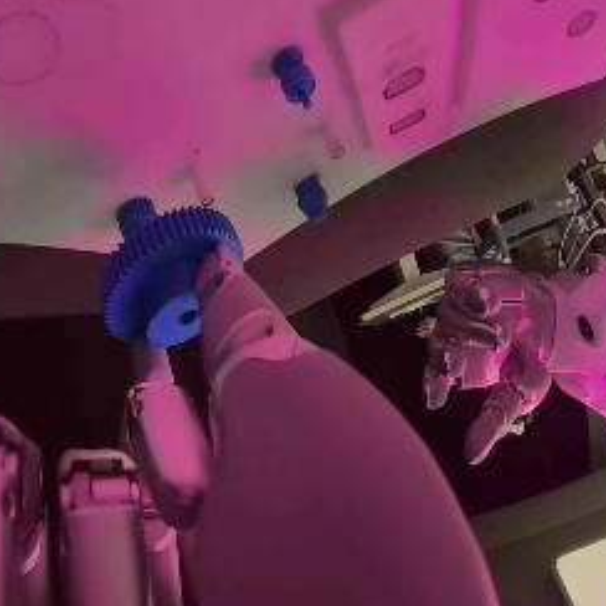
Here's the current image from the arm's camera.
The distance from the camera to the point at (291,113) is 16.9 cm.
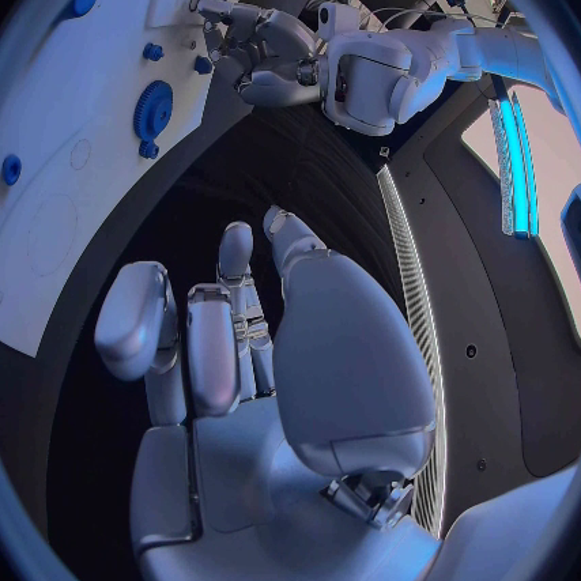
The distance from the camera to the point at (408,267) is 157.9 cm.
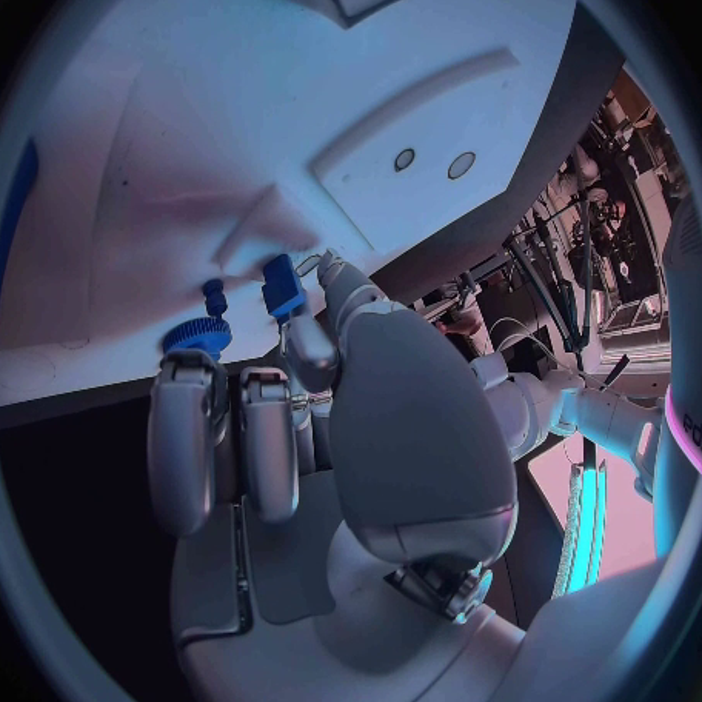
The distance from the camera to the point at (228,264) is 9.5 cm.
